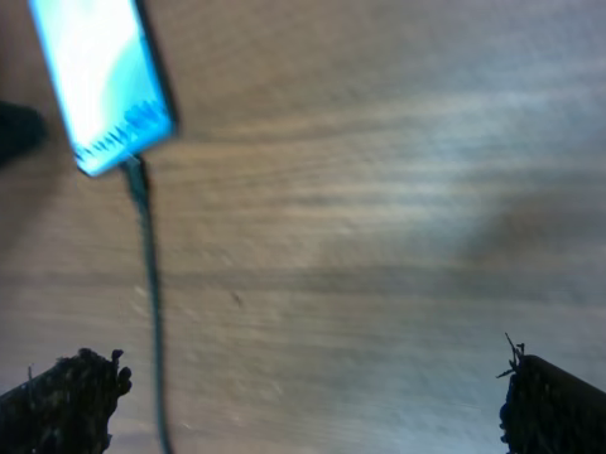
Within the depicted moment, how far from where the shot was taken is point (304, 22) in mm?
183

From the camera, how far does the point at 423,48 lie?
163 millimetres

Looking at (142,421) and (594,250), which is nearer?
(594,250)

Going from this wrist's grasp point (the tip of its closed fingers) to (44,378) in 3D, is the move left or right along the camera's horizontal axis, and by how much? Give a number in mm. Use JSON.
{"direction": "left", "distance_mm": 50}

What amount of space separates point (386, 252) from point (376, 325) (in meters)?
0.033

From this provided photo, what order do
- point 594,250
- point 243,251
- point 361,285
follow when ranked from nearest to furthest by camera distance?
point 594,250 → point 361,285 → point 243,251

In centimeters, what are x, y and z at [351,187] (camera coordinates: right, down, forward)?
(2.2, -1.8, 18.1)

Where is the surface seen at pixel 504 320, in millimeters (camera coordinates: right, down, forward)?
(80, 37, 159)

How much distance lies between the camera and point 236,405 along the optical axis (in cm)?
21.7

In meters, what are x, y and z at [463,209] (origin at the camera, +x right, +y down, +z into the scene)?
(0.064, -0.007, 0.162)

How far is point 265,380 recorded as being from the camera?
20.8 cm

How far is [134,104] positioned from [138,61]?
0.071ft

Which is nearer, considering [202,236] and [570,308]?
[570,308]

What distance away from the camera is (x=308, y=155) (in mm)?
188

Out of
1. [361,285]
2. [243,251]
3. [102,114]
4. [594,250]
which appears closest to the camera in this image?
[594,250]

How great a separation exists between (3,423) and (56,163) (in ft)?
0.768

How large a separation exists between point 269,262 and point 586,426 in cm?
14.9

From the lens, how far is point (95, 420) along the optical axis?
8.8 cm

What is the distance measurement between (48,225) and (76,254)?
0.030m

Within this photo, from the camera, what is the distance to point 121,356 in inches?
9.82

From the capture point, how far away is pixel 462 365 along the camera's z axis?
16.7 centimetres

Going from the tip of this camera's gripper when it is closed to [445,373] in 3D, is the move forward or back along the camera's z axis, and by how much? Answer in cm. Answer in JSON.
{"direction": "forward", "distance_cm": 7.6}

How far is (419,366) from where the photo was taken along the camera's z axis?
17.5 cm

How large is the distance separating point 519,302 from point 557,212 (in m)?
0.037

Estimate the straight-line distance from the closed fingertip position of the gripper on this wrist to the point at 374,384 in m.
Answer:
0.101

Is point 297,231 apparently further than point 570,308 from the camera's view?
Yes

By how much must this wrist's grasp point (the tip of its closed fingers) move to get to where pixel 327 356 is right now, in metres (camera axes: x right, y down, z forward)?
(0.009, 0.026, 0.098)
